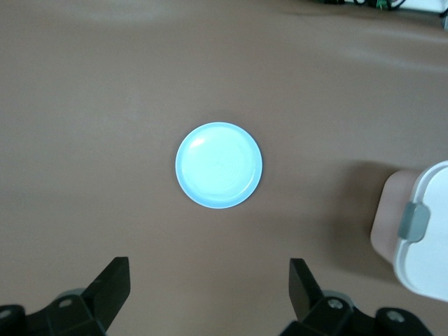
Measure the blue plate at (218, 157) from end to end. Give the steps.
Physical size ≈ 18.4 cm
Opposite edges: (219, 122), (219, 208)
Size in the image = 208 - 122 = 86 px
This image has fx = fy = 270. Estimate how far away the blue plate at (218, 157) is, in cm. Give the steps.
Depth = focal length · physical size / size in the image = 270 · 18.4 / 86 = 57.8 cm
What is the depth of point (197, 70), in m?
0.59
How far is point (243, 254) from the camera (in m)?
0.61
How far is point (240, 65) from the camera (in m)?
0.59
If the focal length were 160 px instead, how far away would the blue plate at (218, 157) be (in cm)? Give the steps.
Depth = focal length · physical size / size in the image = 160 · 18.4 / 86 = 34.2 cm
